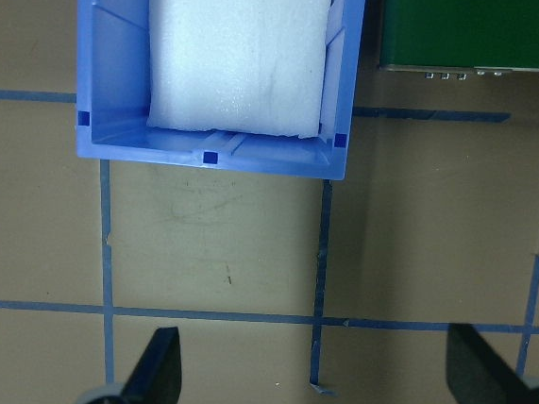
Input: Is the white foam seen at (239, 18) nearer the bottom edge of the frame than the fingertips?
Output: No.
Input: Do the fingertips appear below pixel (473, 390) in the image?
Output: No.
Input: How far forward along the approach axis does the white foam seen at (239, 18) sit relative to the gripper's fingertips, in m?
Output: ~0.265m.
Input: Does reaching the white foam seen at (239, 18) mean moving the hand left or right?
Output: Left.
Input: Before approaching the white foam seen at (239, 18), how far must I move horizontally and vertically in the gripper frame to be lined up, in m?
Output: Left: 0.049m / up: 0.178m.
